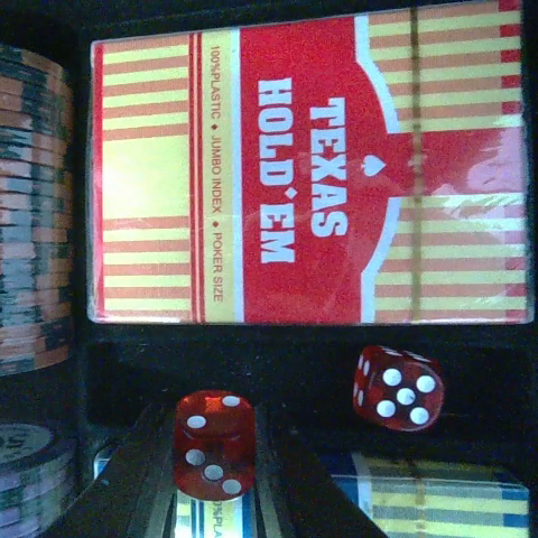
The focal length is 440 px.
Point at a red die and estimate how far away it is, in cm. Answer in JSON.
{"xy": [214, 428], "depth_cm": 8.4}
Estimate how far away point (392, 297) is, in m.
0.089
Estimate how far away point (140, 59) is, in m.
0.099
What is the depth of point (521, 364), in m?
0.092
